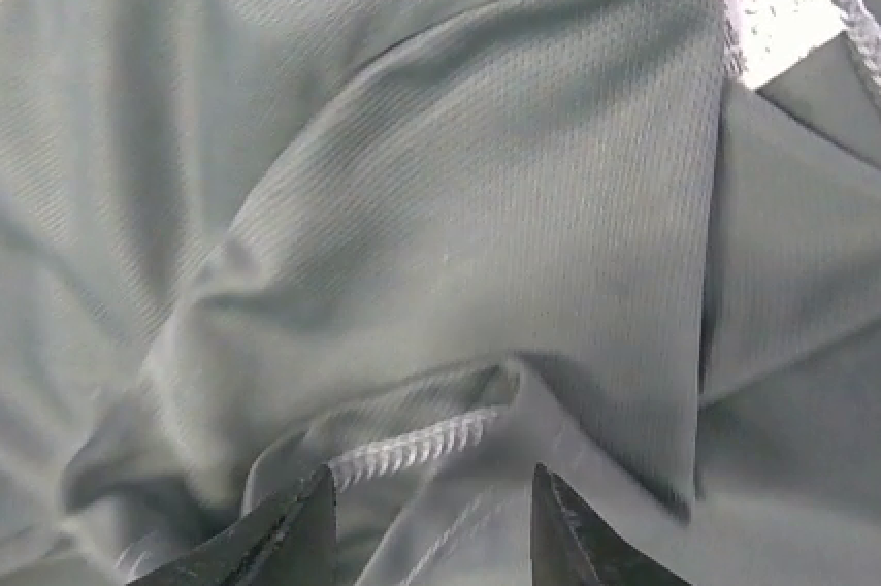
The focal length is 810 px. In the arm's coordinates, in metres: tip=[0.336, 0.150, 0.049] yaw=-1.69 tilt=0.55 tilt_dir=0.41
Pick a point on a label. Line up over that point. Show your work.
Label: at (782, 13)
Going straight down, the gripper lands at: (467, 436)
Gap right in the picture ≈ 0.052 m
Gap up in the picture ≈ 0.081 m
Picture right, in the arm's axes = (cos(yaw), sin(yaw)) = (cos(-1.69), sin(-1.69)) = (-0.119, -0.993)
Picture up, in the arm's axes = (-sin(yaw), cos(yaw)) = (0.993, -0.119)
Move = gap right × picture right + gap up × picture up = 0.052 × (-0.119, -0.993) + 0.081 × (0.993, -0.119) = (0.074, -0.061) m
Goal = tip + move = (0.336, 0.150) + (0.074, -0.061) = (0.410, 0.089) m
Distance to move = √(0.074² + (-0.061)²) = 0.096 m
Lined up already (within 0.02 m)? 0.096 ≥ 0.02, so no
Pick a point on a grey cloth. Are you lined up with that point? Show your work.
Grey cloth: at (393, 192)
Going straight down, the gripper lands at: (467, 436)
Gap right in the picture ≈ -0.014 m
Gap up in the picture ≈ 0.050 m
Picture right, in the arm's axes = (cos(yaw), sin(yaw)) = (cos(-1.69), sin(-1.69)) = (-0.119, -0.993)
Picture up, in the arm's axes = (-sin(yaw), cos(yaw)) = (0.993, -0.119)
Move = gap right × picture right + gap up × picture up = -0.014 × (-0.119, -0.993) + 0.050 × (0.993, -0.119) = (0.051, 0.008) m
Goal = tip + move = (0.336, 0.150) + (0.051, 0.008) = (0.387, 0.158) m
Distance to move = √(0.051² + 0.008²) = 0.052 m
Lined up (within 0.02 m)? 0.052 ≥ 0.02, so no
